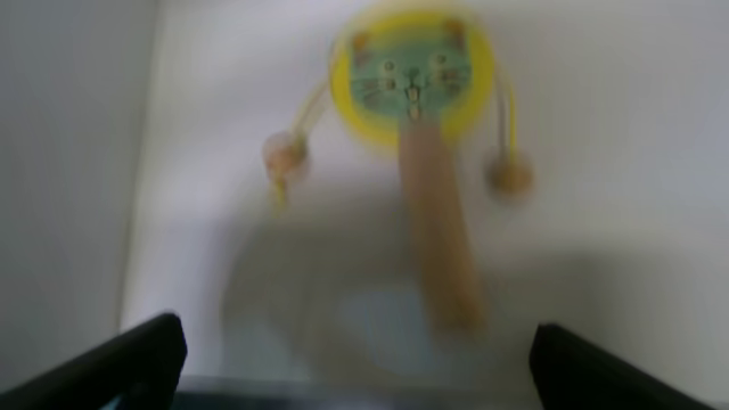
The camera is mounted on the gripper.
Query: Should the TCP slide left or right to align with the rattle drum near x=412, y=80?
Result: The answer is right.
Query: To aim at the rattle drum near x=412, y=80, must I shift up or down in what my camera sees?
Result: In the picture, up.
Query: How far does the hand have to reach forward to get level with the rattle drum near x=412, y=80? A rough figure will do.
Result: I'd say 52 millimeters.
